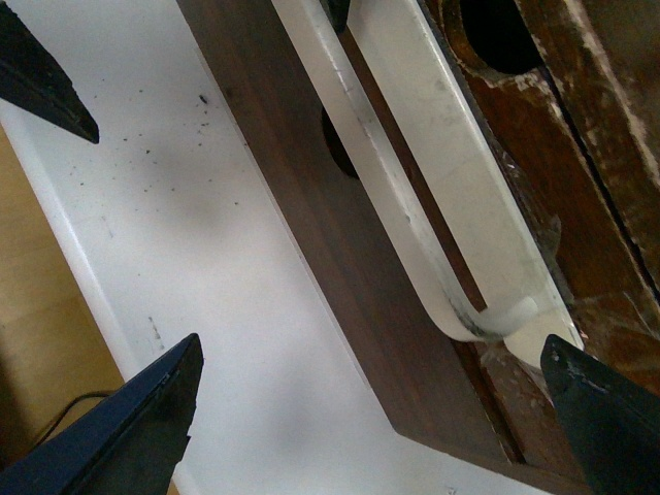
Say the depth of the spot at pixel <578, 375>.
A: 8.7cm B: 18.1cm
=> A
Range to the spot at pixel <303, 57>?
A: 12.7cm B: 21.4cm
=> A
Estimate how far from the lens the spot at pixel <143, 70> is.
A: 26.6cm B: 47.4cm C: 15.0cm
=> A
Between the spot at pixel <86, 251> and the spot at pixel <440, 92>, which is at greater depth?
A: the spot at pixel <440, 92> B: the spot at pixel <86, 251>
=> B
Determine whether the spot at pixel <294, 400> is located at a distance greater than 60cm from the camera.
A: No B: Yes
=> A
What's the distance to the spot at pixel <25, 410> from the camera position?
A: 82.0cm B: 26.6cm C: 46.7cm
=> A
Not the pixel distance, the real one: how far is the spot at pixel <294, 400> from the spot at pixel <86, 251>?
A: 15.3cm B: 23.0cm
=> A
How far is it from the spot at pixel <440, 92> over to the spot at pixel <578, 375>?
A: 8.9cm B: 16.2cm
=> A
